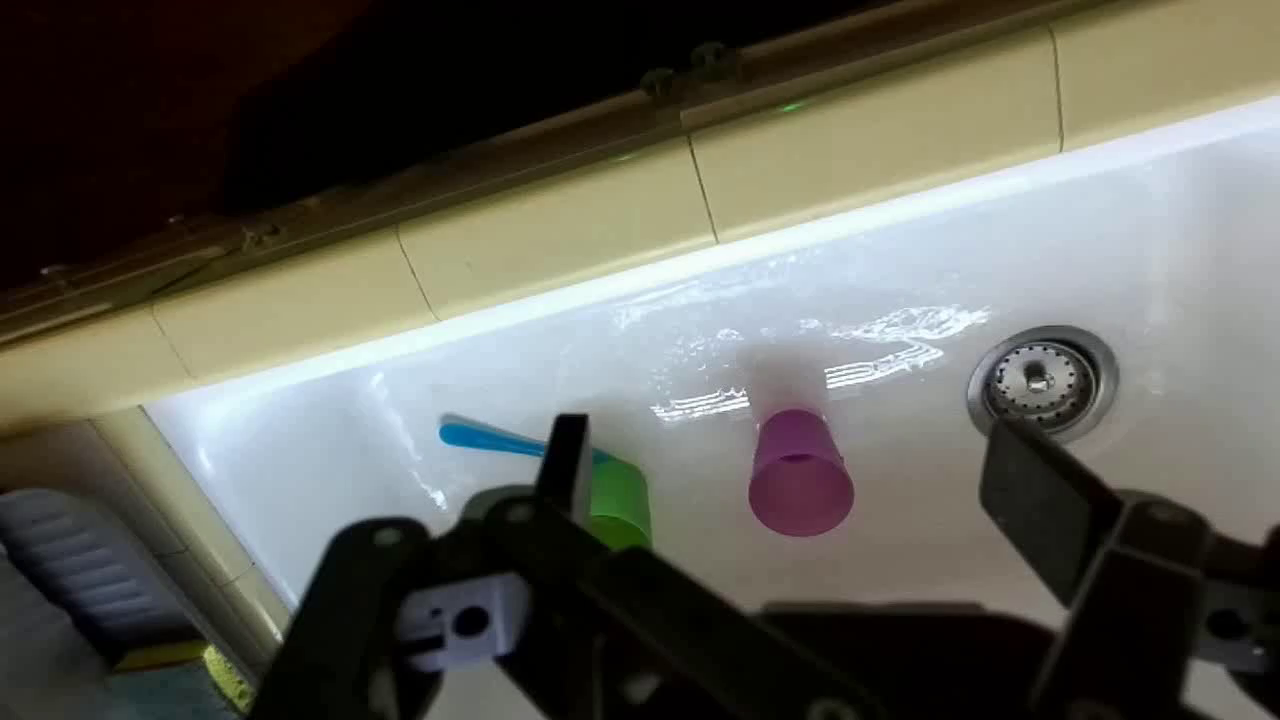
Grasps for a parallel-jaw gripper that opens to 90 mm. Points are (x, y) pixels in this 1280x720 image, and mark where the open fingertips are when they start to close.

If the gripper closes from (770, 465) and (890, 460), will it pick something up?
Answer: No

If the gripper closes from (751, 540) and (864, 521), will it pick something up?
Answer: No

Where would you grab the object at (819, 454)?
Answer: [[739, 478], [856, 462]]

